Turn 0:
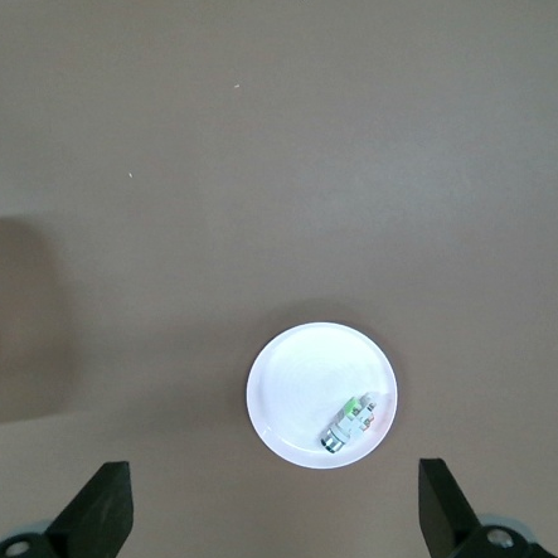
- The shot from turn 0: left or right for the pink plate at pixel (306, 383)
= right
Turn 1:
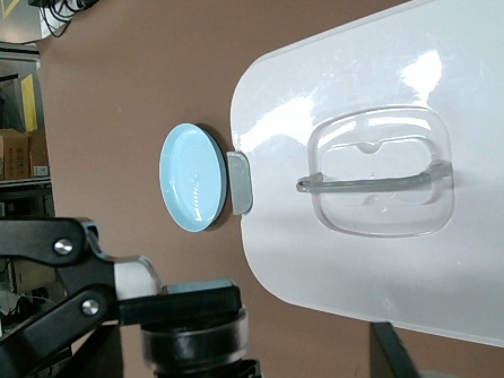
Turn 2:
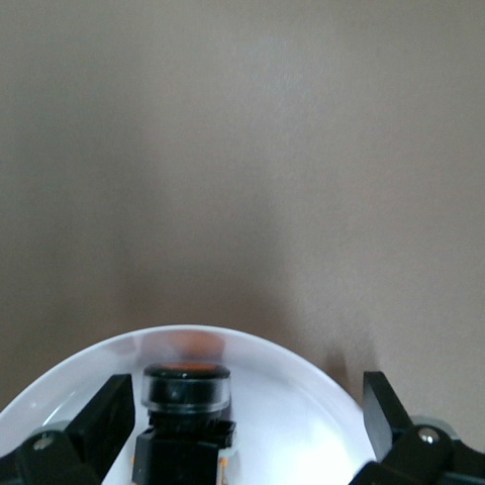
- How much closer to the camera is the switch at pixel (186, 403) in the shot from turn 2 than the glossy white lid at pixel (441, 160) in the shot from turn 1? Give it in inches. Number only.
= 6.1
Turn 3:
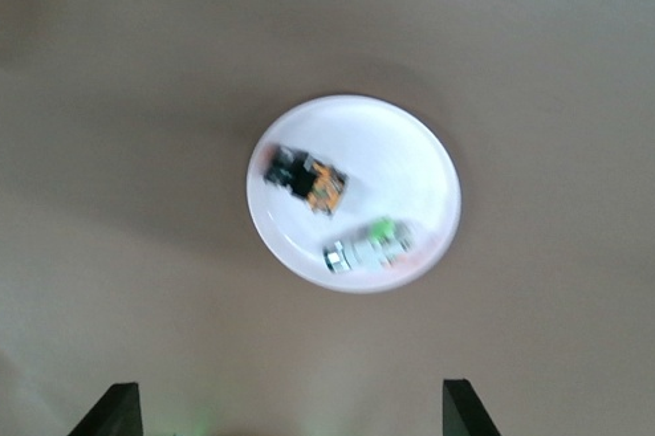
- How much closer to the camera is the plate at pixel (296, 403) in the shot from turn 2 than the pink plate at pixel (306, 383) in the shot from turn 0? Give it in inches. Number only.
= 17.3
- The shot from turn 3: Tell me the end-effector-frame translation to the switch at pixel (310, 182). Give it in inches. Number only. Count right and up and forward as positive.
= [0.0, 1.8, 11.0]
